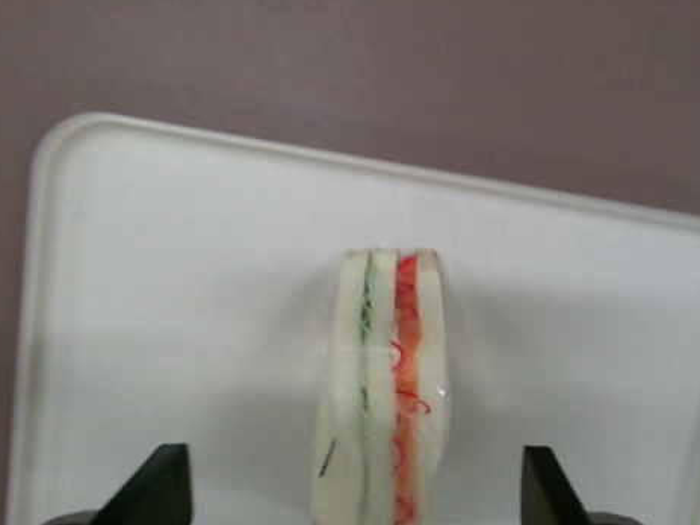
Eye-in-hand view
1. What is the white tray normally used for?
It is used for holding or carrying items.
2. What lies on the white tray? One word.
Sandwich
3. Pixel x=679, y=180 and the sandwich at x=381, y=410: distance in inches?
7.9
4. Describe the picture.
A sandwich with green and red fillings lies on a white tray on a brownish surface, with two dark gripper fingers at the bottom edge.
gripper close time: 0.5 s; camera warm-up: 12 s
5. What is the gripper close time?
0.5 s
